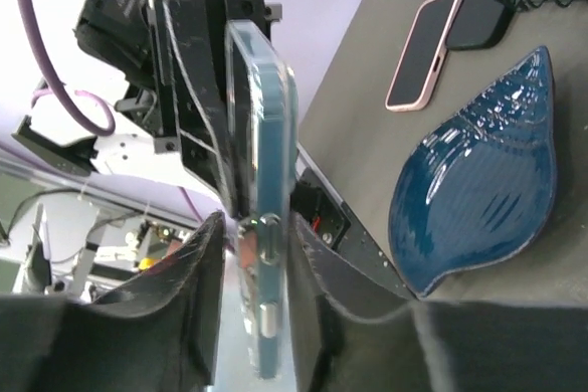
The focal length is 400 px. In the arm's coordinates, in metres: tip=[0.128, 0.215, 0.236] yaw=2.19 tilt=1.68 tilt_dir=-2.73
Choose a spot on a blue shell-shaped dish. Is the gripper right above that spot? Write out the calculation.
Blue shell-shaped dish: at (472, 200)
Going straight down, the gripper lands: right of the image
Offset right in the image ≈ -0.016 m
Offset up in the image ≈ 0.132 m
Image right, in the arm's axes = (cos(yaw), sin(yaw)) = (cos(2.19), sin(2.19)) = (-0.580, 0.814)
Image up, in the arm's axes = (-sin(yaw), cos(yaw)) = (-0.814, -0.580)
Move = offset right * image right + offset up * image up = -0.016 * (-0.580, 0.814) + 0.132 * (-0.814, -0.580) = (-0.098, -0.090) m
New position = tip + move = (0.128, 0.215) + (-0.098, -0.090) = (0.030, 0.125) m
Distance to move = sqrt((-0.098)^2 + (-0.090)^2) = 0.133 m
Lined up (within 0.02 m)? 0.133 >= 0.02, so no
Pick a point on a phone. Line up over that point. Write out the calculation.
Phone: at (423, 54)
Going straight down, the gripper lands: right of the image
Offset right in the image ≈ 0.028 m (measured in the arm's xy plane; from this camera angle, the point appears left of the landing spot)
Offset up in the image ≈ 0.352 m
Image right, in the arm's axes = (cos(yaw), sin(yaw)) = (cos(2.19), sin(2.19)) = (-0.580, 0.814)
Image up, in the arm's axes = (-sin(yaw), cos(yaw)) = (-0.814, -0.580)
Move = offset right * image right + offset up * image up = 0.028 * (-0.580, 0.814) + 0.352 * (-0.814, -0.580) = (-0.303, -0.181) m
New position = tip + move = (0.128, 0.215) + (-0.303, -0.181) = (-0.175, 0.034) m
Distance to move = sqrt((-0.303)^2 + (-0.181)^2) = 0.353 m
Already lined up (within 0.02 m)? 0.353 >= 0.02, so no
